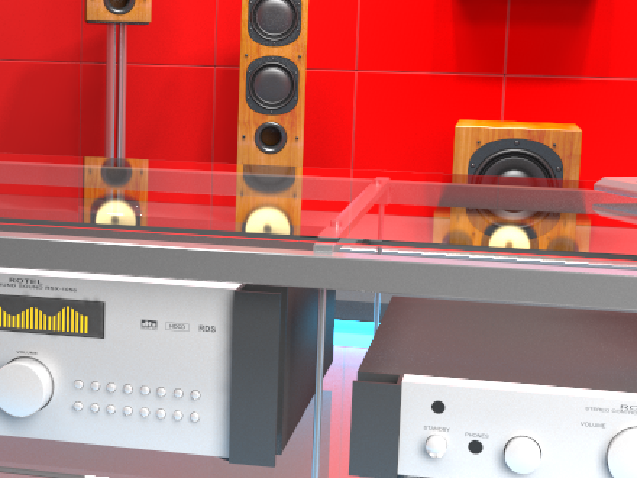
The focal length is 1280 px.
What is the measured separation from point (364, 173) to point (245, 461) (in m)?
0.52

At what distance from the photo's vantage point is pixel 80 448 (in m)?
1.11

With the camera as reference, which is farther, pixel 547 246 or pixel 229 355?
pixel 229 355

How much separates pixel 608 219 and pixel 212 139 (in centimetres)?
350

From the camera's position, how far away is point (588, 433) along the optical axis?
3.31ft

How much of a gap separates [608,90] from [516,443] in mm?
3501

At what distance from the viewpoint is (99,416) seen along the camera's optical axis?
3.49 feet

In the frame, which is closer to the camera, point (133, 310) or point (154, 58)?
point (133, 310)

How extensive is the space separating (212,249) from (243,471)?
0.67 feet

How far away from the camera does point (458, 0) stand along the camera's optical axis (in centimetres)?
438

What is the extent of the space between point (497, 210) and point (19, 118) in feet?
12.2

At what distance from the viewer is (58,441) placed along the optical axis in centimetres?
112

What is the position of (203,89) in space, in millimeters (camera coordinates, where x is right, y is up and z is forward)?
(-409, 533, 4541)

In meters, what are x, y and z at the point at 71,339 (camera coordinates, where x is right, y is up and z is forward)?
(-0.21, -0.08, 1.06)

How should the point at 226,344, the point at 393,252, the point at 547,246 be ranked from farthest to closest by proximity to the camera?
the point at 393,252, the point at 226,344, the point at 547,246

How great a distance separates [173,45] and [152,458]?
11.7 feet

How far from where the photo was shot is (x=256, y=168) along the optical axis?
1.48 metres

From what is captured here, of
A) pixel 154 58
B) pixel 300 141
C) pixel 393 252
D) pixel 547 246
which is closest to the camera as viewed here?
pixel 547 246

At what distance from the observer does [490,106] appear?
441 centimetres

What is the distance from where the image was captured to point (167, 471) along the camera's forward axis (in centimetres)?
106

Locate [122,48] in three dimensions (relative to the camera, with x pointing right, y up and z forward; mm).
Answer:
(-625, 607, 4048)

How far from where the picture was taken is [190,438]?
3.46 ft
